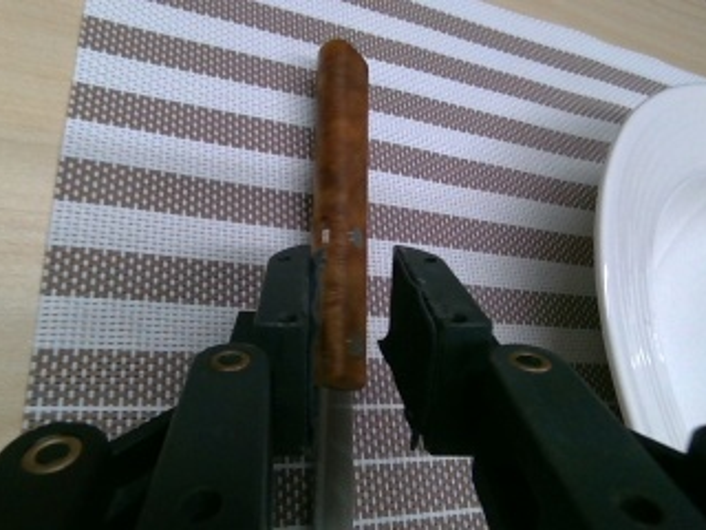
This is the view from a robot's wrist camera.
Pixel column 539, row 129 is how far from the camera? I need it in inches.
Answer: It's 7.4 inches away.
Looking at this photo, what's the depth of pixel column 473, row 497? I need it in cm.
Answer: Pixel column 473, row 497 sits about 12.2 centimetres away.
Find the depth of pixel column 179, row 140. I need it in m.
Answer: Around 0.122 metres.
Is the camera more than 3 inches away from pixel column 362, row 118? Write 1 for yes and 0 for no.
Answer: 1
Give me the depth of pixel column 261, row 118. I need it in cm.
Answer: 13.5 centimetres.
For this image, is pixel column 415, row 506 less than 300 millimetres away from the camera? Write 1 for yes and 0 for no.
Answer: 1
